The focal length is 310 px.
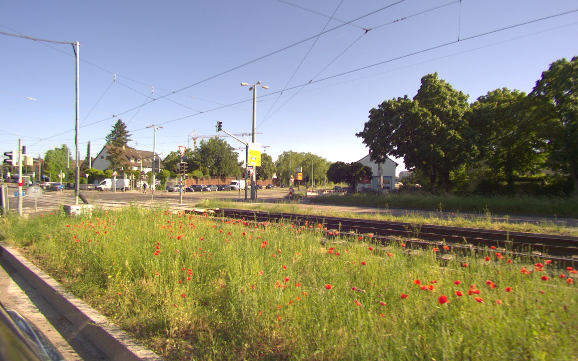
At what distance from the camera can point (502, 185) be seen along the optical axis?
35.3 metres

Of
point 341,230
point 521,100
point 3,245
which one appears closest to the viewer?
point 3,245

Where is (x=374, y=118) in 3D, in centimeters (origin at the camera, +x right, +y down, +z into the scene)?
(830, -588, 3041)

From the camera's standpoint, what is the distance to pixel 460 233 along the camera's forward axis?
968cm

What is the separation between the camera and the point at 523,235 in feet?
30.5

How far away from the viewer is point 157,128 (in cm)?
5897

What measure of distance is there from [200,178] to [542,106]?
68411 mm

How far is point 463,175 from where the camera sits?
146ft

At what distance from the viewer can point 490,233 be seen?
9182mm

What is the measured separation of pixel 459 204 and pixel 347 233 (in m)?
16.5

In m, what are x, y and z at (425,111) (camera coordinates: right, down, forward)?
(11.88, -5.79, 27.36)

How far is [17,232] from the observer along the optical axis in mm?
7902

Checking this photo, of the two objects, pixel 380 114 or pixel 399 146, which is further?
pixel 399 146

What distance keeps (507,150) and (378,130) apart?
1514 centimetres

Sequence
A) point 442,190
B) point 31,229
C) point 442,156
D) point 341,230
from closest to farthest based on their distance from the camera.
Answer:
point 31,229 < point 341,230 < point 442,156 < point 442,190

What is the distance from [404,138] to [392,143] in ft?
19.1

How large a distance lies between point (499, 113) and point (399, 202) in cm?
2025

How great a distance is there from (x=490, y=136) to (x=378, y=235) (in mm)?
31278

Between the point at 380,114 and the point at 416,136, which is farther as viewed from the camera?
the point at 380,114

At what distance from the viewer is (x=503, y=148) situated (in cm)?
3785

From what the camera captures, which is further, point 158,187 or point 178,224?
point 158,187

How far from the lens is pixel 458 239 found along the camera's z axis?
328 inches

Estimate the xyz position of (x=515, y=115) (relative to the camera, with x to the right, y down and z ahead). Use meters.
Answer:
(23.79, -6.58, 33.22)
